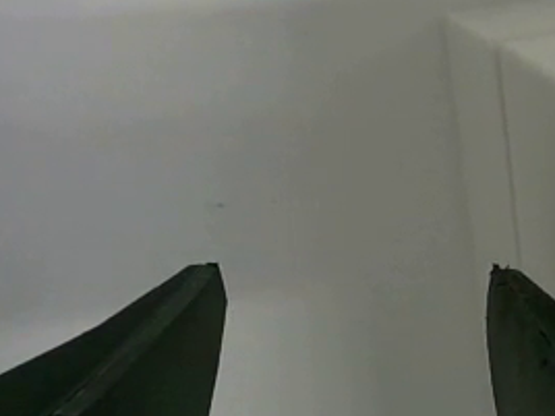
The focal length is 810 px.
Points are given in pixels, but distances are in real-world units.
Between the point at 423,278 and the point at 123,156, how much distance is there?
0.107 meters

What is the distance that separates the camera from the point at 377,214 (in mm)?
270

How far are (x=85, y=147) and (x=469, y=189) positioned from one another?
0.124 metres

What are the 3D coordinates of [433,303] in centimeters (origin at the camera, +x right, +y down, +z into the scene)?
(5.4, 3.3, 27.9)

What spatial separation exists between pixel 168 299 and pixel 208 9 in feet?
0.476

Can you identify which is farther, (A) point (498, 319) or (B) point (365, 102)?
(B) point (365, 102)

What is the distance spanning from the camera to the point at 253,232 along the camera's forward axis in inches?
10.81

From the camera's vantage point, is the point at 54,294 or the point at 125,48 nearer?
the point at 125,48

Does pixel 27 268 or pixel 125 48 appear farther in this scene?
pixel 27 268

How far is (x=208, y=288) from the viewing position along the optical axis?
14.4cm

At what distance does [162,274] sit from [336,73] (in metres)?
0.090

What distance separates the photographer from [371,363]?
28.7cm

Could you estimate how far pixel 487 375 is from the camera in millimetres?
287

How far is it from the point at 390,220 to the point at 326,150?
32mm

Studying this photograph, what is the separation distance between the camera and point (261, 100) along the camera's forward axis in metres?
0.260

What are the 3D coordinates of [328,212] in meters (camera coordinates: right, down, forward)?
(0.017, 0.001, 0.271)

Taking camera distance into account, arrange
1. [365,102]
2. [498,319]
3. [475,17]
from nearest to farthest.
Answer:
1. [498,319]
2. [475,17]
3. [365,102]

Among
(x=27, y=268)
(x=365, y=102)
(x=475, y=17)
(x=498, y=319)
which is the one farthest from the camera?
(x=27, y=268)

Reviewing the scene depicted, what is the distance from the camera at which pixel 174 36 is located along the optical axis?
25.6 centimetres

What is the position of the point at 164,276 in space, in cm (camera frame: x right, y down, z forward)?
(-3.7, 2.3, 28.1)

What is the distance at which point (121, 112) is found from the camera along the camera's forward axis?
10.41 inches

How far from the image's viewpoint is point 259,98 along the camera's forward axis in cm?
26.0

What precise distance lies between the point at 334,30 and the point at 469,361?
0.126 metres
